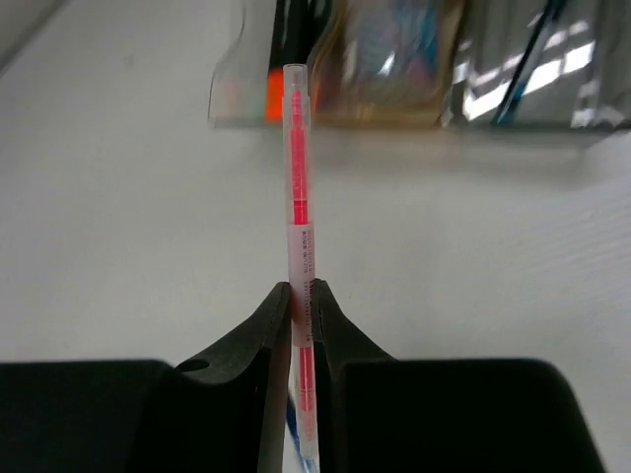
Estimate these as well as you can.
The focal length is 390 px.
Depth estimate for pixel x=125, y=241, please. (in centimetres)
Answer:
40.1 cm
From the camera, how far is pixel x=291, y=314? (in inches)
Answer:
4.6 in
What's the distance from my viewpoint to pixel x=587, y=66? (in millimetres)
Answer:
215 mm
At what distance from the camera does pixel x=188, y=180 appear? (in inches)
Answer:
14.1 in
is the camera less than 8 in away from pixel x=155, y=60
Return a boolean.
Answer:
False
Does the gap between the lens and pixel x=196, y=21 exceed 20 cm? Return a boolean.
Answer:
True
